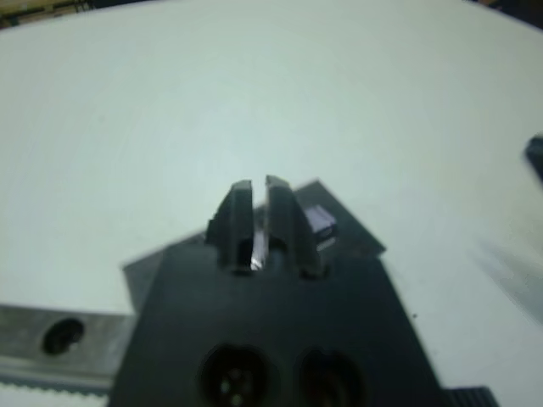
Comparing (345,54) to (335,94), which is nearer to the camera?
(335,94)

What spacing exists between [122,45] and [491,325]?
44.0cm

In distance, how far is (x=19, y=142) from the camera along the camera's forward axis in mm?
204

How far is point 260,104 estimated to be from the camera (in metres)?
0.24

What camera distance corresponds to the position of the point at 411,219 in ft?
0.54

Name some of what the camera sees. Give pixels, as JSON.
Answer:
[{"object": "striped lid", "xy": [320, 222]}]

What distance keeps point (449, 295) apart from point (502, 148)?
166 millimetres

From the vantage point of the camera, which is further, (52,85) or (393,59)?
(393,59)

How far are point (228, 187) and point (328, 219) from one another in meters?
0.07

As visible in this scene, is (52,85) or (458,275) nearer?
(458,275)

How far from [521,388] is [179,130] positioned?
0.868 ft

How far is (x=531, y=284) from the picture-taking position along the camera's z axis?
0.14 meters

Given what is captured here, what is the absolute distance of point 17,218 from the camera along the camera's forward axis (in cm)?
15.8

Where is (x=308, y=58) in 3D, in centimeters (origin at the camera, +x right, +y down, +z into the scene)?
(6.4, -18.1, 31.0)

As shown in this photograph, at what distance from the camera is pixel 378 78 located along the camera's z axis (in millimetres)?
283

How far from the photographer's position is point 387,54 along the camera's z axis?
0.32 meters

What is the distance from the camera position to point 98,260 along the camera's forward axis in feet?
0.47

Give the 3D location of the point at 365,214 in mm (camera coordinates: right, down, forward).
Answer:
(72, 7, 166)
